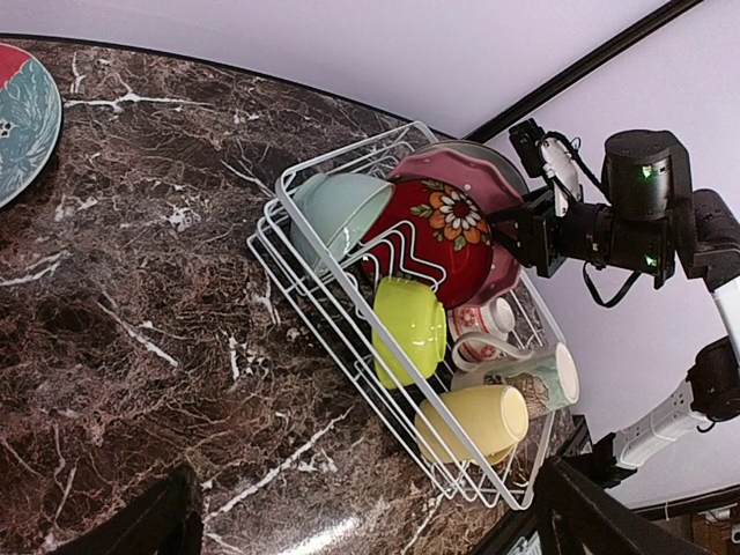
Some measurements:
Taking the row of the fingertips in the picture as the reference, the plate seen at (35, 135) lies above it.
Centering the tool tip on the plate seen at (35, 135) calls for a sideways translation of 28.4 cm left.
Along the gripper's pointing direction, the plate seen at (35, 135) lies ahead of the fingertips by 21.1 cm.
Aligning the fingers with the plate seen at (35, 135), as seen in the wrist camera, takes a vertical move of 10.0 cm up.
